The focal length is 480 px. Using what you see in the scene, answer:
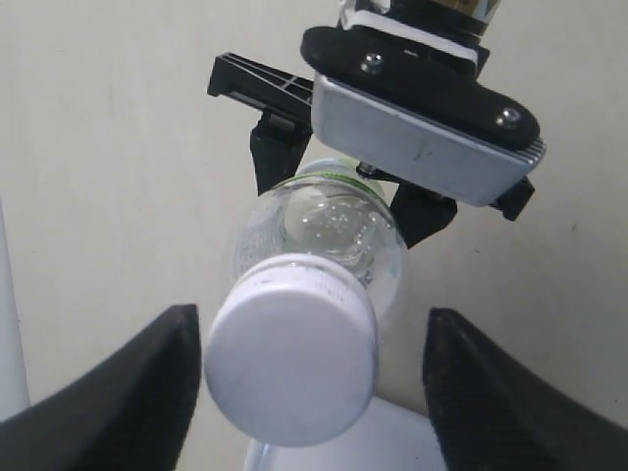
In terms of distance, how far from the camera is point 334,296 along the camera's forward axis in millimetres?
103

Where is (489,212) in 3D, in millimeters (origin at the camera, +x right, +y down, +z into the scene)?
(112, -1, 307)

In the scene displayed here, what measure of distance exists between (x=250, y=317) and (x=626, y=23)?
29.6 centimetres

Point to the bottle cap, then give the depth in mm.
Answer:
(291, 359), 103 mm

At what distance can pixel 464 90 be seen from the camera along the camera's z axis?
0.490ft

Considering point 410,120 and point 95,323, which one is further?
point 95,323

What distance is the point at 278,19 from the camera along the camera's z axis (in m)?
0.36

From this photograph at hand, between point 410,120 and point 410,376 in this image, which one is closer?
point 410,120

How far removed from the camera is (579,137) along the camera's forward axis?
0.952 feet

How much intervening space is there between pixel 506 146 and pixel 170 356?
11.2 centimetres

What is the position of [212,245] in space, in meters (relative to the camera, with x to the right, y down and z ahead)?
(-0.077, 0.025, 0.375)

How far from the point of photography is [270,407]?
0.10 m

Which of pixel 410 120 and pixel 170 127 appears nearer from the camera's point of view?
pixel 410 120

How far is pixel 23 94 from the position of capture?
44.0cm

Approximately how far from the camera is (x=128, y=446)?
77 mm

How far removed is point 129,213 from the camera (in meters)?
0.40

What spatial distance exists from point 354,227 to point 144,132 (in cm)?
29.4

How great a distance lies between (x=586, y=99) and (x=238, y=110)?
0.23 m
